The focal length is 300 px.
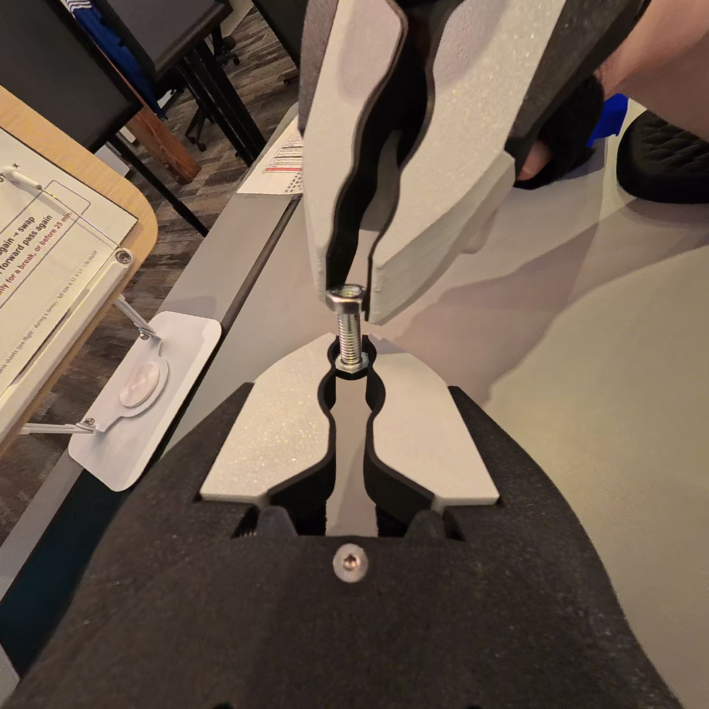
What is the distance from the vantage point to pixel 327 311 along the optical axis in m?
0.34

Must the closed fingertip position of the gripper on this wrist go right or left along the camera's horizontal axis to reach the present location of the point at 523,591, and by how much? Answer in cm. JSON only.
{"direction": "right", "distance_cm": 2.8}

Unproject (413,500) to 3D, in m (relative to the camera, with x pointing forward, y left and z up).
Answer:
(0.066, -0.013, -0.033)

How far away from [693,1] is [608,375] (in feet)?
0.62

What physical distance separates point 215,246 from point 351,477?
44.6cm

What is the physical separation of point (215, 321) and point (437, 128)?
1.275ft

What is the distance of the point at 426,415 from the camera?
8.5cm

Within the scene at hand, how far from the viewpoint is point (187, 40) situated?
2.030 feet

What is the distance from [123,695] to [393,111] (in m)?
0.14

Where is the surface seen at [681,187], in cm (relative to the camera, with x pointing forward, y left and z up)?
(24.3, -26.8, 13.7)

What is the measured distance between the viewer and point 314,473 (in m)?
0.07

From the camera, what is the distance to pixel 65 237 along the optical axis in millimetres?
258

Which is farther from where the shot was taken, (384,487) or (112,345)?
(112,345)

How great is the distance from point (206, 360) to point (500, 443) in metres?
0.37

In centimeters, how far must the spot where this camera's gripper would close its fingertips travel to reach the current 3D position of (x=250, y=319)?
27.7

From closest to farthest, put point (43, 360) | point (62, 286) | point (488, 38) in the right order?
1. point (488, 38)
2. point (43, 360)
3. point (62, 286)

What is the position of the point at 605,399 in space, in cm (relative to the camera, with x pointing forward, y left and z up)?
(21.0, -17.7, -3.2)

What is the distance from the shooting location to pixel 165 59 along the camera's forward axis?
605mm

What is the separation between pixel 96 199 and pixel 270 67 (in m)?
4.24

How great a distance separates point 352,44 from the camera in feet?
0.29

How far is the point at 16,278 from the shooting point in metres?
0.24

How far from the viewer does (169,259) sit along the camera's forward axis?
2.13 meters

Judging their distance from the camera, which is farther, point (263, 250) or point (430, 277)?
point (263, 250)

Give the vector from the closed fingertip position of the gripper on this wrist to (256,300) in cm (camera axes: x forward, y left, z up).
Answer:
(25.5, 13.0, 6.5)

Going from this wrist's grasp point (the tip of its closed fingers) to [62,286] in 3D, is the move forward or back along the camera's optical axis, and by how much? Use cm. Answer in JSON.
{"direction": "forward", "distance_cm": 10.9}

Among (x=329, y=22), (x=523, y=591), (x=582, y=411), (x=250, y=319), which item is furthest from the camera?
(x=250, y=319)

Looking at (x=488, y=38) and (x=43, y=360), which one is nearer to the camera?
(x=488, y=38)
